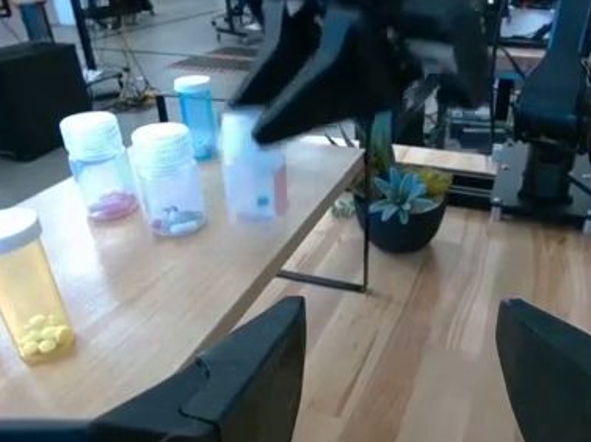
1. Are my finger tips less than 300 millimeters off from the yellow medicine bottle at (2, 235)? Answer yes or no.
Yes.
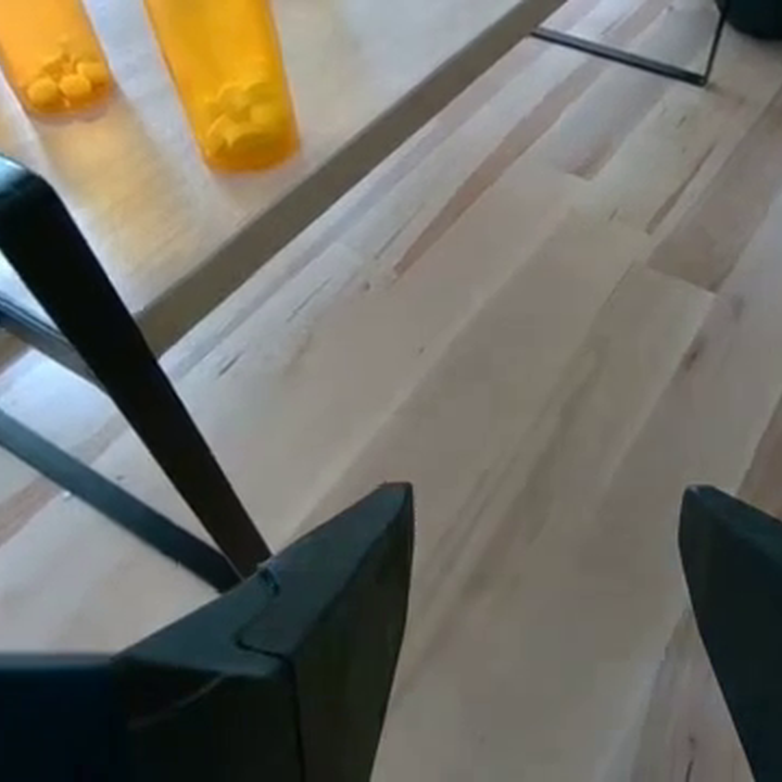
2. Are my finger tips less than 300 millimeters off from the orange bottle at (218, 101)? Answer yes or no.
Yes.
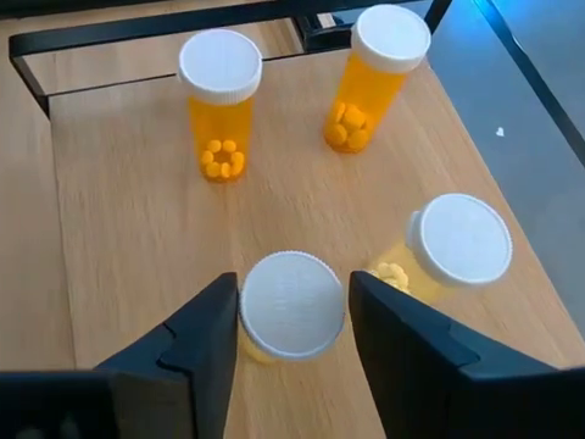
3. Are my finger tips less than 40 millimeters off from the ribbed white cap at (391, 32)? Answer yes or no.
No.
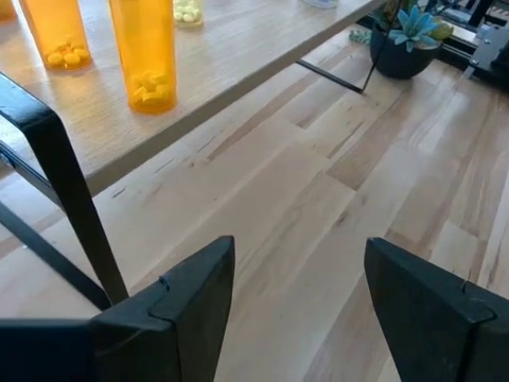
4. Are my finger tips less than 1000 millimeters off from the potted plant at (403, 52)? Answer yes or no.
Yes.
